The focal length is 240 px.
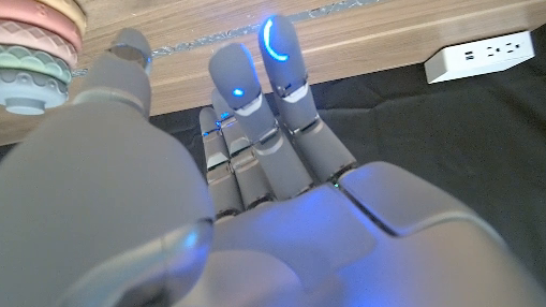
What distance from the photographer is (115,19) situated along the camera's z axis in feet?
0.81

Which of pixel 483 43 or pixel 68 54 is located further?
pixel 483 43

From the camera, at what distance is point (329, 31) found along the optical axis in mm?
347

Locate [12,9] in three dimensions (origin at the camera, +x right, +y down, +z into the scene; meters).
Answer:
(-0.205, -0.104, 0.171)

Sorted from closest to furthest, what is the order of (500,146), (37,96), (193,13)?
1. (37,96)
2. (193,13)
3. (500,146)

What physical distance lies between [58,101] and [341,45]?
0.38 m

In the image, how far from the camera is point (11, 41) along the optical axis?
0.17 meters

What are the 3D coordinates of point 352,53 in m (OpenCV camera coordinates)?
(0.137, -0.162, 0.428)

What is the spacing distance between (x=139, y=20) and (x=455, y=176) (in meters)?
0.59

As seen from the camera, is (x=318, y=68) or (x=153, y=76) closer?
(x=153, y=76)

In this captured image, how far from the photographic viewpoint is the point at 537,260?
45.5 cm

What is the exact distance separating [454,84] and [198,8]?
536 millimetres

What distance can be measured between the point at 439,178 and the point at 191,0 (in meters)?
0.53

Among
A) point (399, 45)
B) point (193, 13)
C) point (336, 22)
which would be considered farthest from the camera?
point (399, 45)

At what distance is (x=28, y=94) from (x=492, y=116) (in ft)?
2.35

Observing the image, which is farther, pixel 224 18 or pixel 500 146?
pixel 500 146

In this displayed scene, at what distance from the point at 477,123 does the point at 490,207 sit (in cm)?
15.0

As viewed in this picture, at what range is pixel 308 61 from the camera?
43.3cm

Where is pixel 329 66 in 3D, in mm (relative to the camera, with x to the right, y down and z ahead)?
(108, -156, 469)

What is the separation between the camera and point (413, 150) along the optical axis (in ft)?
1.70

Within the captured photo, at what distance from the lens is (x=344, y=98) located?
54.9 cm

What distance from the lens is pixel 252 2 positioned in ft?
0.85

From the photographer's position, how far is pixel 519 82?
0.50 m
